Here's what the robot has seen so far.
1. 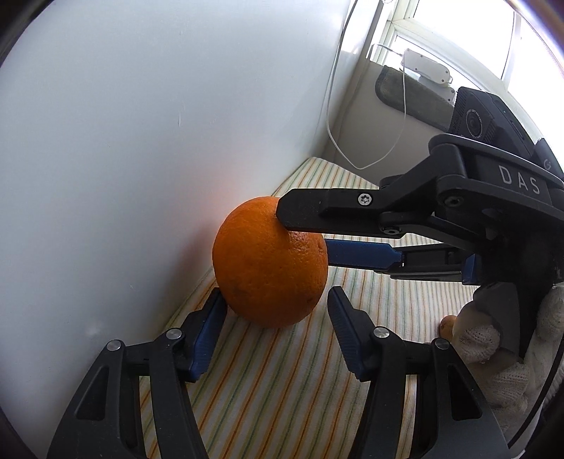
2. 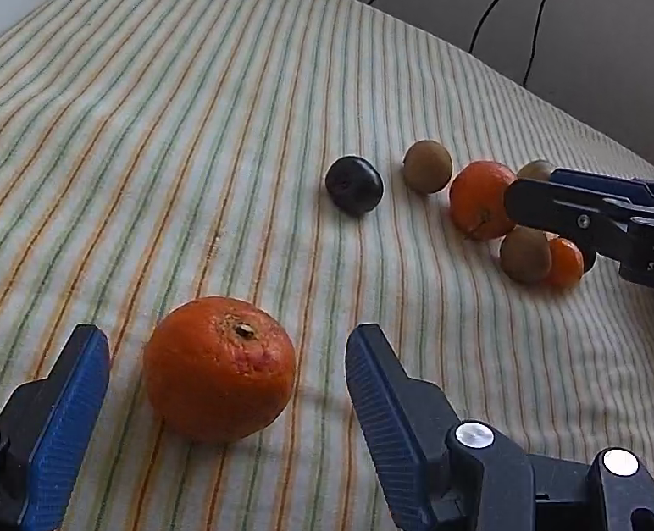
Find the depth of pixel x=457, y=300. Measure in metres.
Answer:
0.210 m.
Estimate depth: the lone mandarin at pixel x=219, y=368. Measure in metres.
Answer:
0.117 m.
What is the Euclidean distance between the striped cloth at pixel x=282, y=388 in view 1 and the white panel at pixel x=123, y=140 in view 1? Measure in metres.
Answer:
0.139 m.
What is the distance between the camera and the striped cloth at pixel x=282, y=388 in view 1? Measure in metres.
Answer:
0.104 m.
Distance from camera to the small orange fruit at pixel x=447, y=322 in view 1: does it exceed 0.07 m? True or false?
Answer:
True.
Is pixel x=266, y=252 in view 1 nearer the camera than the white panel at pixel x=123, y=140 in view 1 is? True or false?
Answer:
False.
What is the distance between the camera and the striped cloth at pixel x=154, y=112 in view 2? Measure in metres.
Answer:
0.208 m.
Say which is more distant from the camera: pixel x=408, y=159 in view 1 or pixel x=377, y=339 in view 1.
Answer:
Pixel x=408, y=159 in view 1.
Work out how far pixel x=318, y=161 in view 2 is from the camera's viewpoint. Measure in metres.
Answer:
0.231 m.
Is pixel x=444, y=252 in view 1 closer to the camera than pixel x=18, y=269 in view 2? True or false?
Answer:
True.
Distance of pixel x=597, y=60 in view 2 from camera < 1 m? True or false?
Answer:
True.
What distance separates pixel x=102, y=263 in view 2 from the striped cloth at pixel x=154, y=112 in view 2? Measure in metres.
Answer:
0.085 m.
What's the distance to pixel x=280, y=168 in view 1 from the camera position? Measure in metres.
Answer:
0.207 m.
